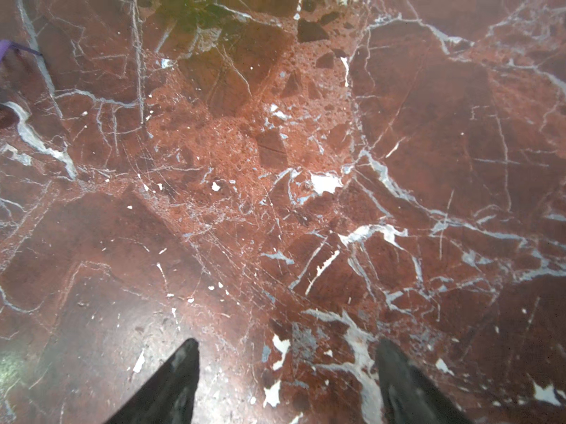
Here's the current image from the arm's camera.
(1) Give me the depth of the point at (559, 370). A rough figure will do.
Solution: 124 millimeters
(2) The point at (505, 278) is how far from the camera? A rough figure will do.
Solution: 138 millimeters
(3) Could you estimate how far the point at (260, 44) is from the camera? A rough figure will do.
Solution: 206 millimeters
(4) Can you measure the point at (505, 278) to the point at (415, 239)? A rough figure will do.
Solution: 52 millimeters
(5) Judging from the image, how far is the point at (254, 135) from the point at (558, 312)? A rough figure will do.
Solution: 211 millimeters
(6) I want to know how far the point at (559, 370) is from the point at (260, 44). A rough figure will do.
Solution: 281 millimeters
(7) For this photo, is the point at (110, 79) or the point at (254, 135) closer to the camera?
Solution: the point at (254, 135)
